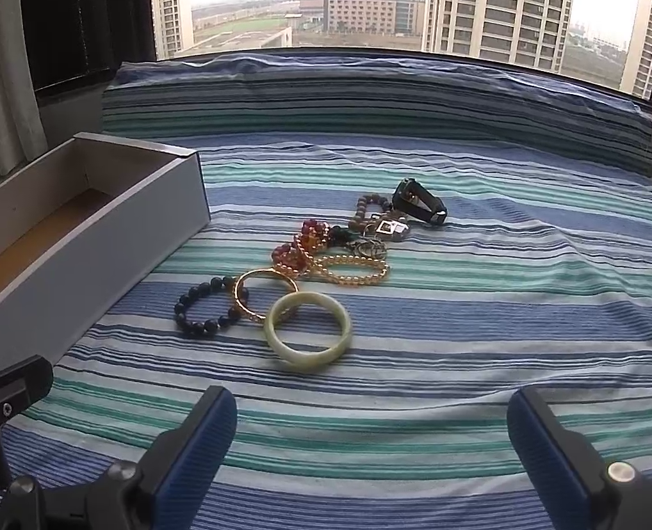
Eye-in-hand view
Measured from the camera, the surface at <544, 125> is 644 mm away.
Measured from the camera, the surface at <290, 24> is 773 mm away.
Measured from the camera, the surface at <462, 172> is 585 mm away.
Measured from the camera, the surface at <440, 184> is 556 mm away.
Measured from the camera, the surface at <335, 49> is 748 mm away.
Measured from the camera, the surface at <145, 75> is 736 mm away.
